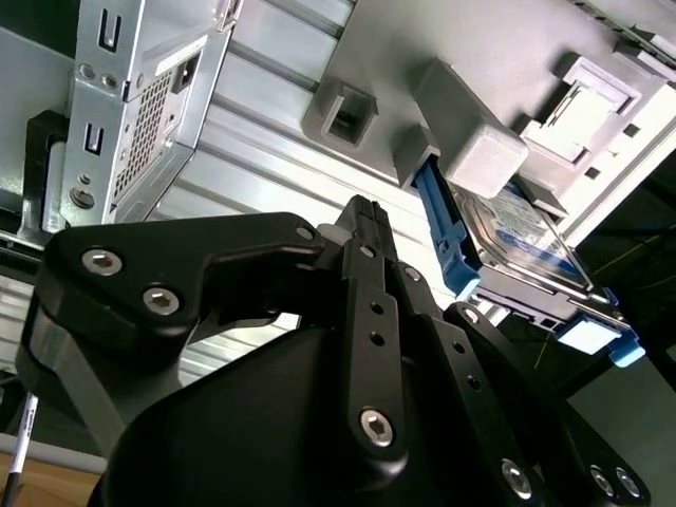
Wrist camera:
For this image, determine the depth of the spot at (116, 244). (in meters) 0.079
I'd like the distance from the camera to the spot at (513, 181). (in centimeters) 33.2
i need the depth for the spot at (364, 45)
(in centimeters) 28.0
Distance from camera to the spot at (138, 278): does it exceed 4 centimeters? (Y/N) Y
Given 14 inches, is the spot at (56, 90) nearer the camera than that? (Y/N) Y
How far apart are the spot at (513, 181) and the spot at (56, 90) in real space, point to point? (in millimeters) 303
